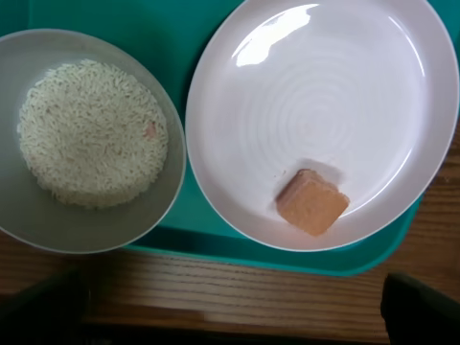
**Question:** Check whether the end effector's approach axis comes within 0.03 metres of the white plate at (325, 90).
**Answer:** no

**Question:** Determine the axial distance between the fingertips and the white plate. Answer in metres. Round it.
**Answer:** approximately 0.15 metres

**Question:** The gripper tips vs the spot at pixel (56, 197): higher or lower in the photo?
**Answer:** lower

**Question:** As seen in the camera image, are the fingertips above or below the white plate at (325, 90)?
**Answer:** below

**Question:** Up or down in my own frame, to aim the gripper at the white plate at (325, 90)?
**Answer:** up

